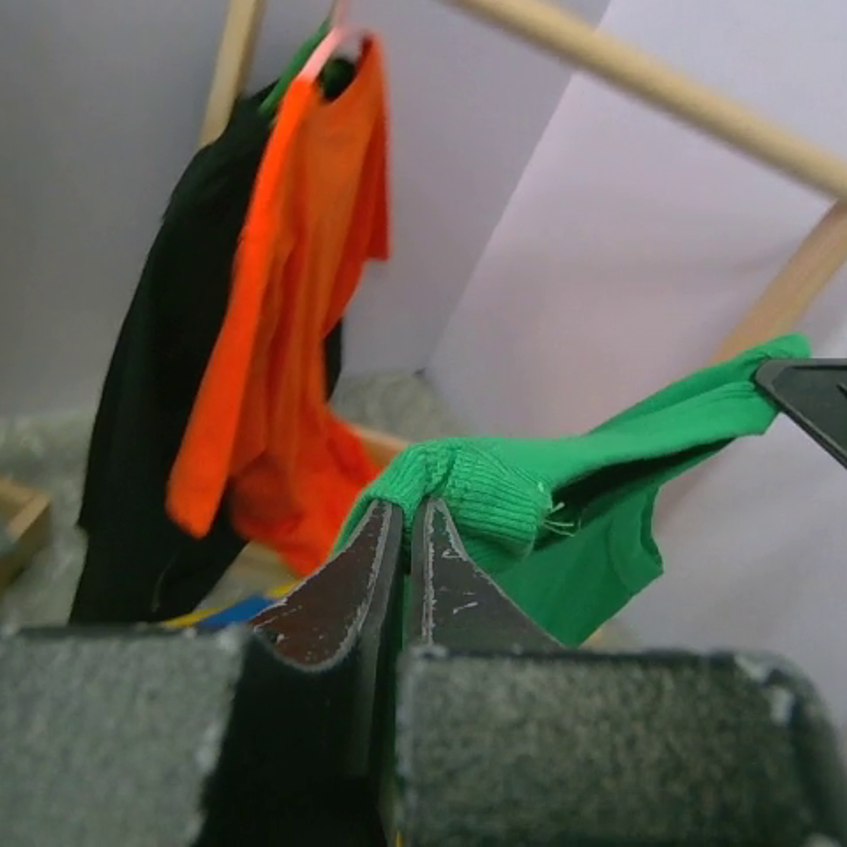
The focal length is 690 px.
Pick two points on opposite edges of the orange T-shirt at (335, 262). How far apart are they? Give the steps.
True size ≈ 45.9 cm
Endpoints: (255, 538), (384, 94)
Apparent size = sqrt((384 - 255)^2 + (538 - 94)^2) = 462 px
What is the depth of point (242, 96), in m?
0.493
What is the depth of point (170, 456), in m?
0.481
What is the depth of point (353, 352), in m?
1.021
